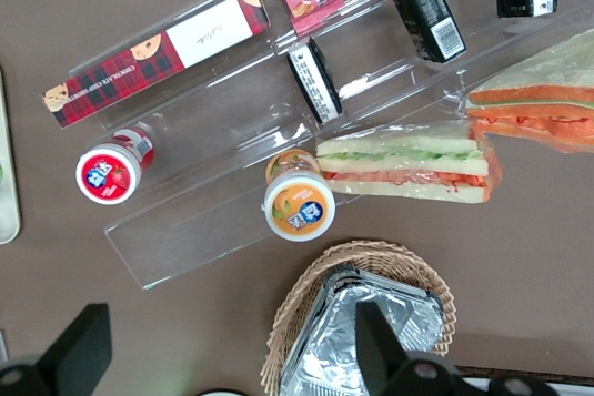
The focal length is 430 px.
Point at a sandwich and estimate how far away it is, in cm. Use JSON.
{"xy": [442, 160], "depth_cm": 30.9}
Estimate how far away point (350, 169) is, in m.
0.37
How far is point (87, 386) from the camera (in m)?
0.12
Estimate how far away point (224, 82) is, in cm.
52.3
